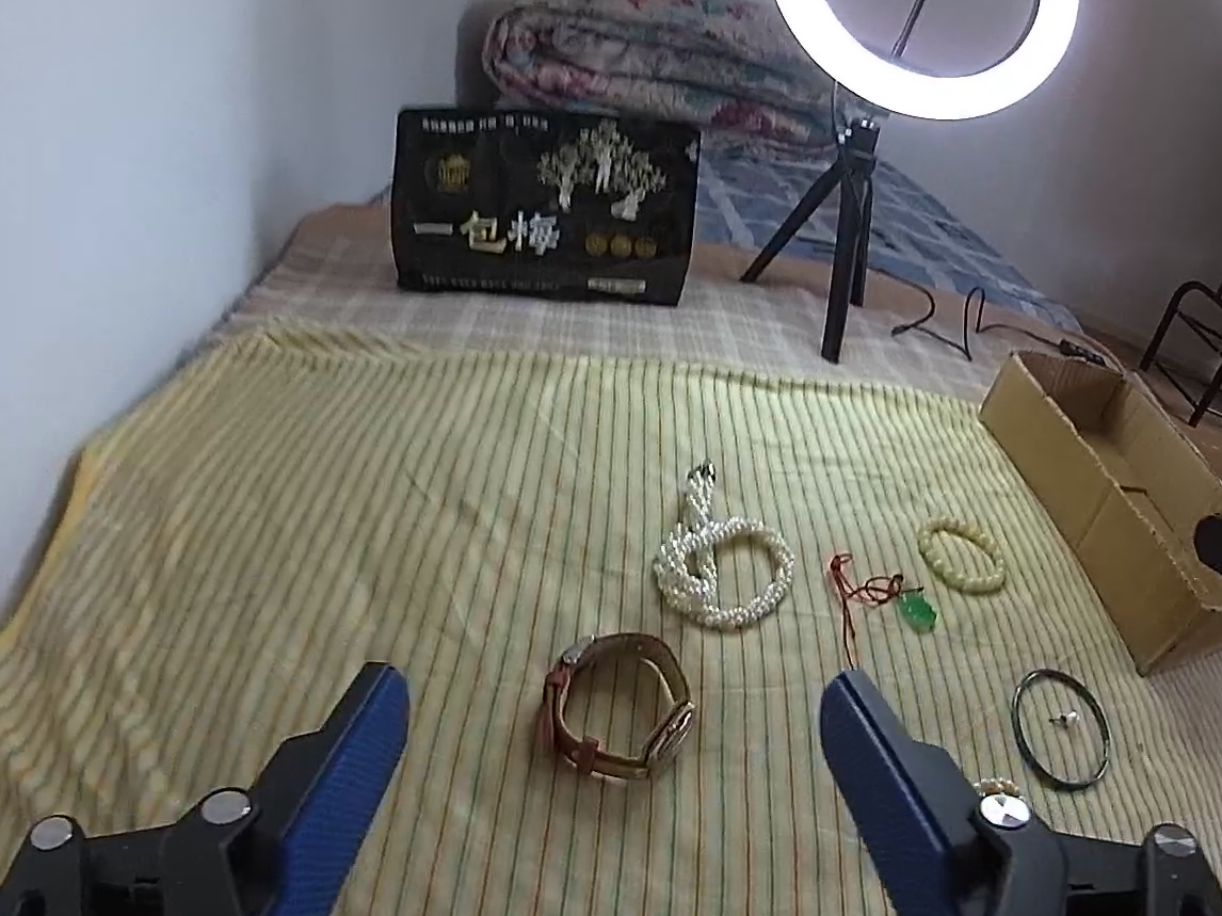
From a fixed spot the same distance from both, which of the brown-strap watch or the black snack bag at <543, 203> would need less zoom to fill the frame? the black snack bag
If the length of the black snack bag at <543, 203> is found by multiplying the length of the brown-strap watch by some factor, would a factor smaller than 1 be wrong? yes
